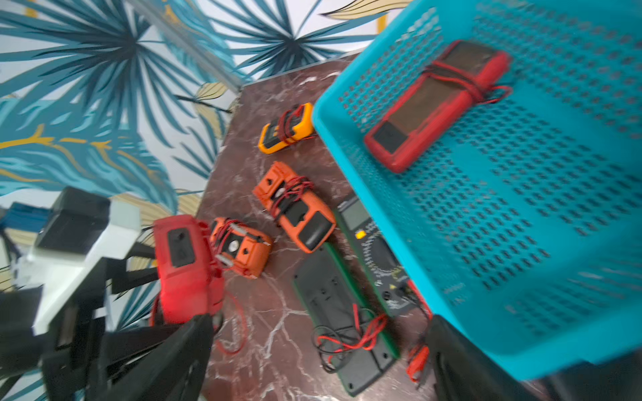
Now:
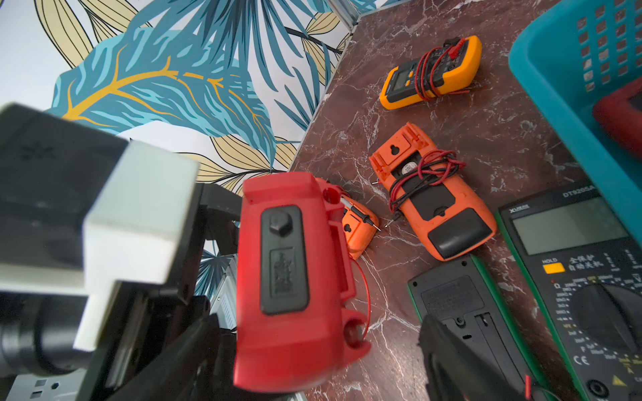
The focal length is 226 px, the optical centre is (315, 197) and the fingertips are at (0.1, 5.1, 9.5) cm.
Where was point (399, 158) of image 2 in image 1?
[273, 187]
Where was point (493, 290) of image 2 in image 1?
[338, 261]
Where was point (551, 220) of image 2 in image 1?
[356, 207]
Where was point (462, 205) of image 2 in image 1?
[313, 210]
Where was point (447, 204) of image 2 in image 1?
[305, 212]
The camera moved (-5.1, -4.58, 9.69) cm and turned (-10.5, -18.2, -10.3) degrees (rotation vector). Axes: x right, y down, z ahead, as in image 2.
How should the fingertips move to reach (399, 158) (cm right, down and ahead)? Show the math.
Match in image 1: (273, 187)
Lens distortion: small
With the camera's turn undone = (273, 187) rotated by (10.5, 18.2, 10.3) degrees = (351, 144)
Disparity in x = 351 - 399 = -48 px
Pixels from centre = 351 - 315 = 36 px
Depth = (focal length * move right - pixels from centre * move ahead) / disparity = (226 * (-5.1) - 36 * 9.69) / (-48) = (-1152.6 - 348.84) / (-48) = -1501.44 / (-48) = 31.3 cm
Right of the camera ≈ 11.7 cm
Down from the camera ≈ -5.0 cm
From the fingertips = (right, down, depth) - fingertips = (11.7, -5.0, 31.3) - (0.1, 5.1, 9.5) = (11.6, -10.1, 21.8) cm
Is that point where the fingertips would close? no
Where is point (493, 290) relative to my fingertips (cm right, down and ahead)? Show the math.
Match in image 1: (338, 261)
Lens distortion: small
With the camera's turn undone = (338, 261) rotated by (10.5, 18.2, 10.3) degrees = (404, 231)
Disparity in x = 404 - 493 = -89 px
Pixels from centre = 404 - 315 = 89 px
Depth = (focal length * move right - pixels from centre * move ahead) / disparity = (226 * (-5.1) - 89 * 9.69) / (-89) = (-1152.6 - 862.41) / (-89) = -2015.01 / (-89) = 22.6 cm
Right of the camera ≈ 17.9 cm
Down from the camera ≈ 8.7 cm
From the fingertips = (right, down, depth) - fingertips = (17.9, 8.7, 22.6) - (0.1, 5.1, 9.5) = (17.8, 3.6, 13.1) cm
Is that point where the fingertips would close? no
